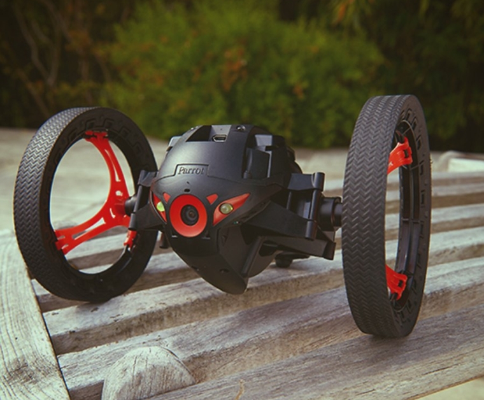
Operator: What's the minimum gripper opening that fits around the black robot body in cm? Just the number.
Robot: 8.7
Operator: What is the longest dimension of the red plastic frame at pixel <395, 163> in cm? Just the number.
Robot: 7.5
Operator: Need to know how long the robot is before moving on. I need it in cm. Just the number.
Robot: 19.3
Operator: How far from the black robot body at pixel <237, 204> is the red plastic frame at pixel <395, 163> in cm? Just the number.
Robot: 7.4
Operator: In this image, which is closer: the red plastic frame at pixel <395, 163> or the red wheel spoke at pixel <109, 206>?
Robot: red plastic frame
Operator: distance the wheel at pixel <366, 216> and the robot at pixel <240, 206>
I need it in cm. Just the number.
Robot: 6.1
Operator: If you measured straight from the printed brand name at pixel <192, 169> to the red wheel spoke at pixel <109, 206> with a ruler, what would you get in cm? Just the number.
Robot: 8.7
